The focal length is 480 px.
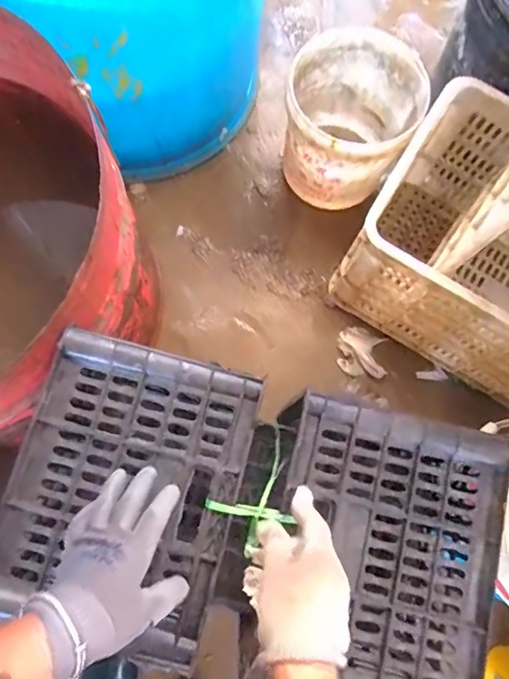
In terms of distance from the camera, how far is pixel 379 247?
28.65 inches

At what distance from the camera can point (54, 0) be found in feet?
1.878

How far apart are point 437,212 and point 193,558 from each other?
879 millimetres

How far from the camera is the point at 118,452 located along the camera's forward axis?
487 mm

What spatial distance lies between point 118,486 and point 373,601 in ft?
0.880

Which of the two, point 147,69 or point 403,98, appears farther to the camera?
point 403,98

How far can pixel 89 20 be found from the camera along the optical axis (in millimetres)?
606

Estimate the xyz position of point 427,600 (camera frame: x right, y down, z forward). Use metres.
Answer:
(0.170, 0.257, 0.470)

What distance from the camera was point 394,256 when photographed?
729mm

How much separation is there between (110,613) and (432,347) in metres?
0.740

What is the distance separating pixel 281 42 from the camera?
1.160 meters

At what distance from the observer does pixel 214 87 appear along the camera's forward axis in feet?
2.810

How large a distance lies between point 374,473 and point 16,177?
0.908 m

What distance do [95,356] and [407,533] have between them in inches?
14.56

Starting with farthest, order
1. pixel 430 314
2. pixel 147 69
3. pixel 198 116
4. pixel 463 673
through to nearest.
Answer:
1. pixel 198 116
2. pixel 430 314
3. pixel 147 69
4. pixel 463 673

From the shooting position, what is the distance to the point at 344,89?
38.45 inches

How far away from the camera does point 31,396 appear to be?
0.595 m

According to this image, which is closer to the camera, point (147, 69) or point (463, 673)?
point (463, 673)

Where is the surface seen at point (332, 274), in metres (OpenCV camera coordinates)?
(0.158, -0.132, 0.973)

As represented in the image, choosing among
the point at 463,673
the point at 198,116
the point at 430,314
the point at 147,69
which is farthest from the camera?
the point at 198,116

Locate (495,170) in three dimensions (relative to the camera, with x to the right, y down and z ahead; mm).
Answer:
(449, -315, 891)

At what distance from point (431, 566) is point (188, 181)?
851mm

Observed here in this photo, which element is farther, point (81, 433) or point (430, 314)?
point (430, 314)
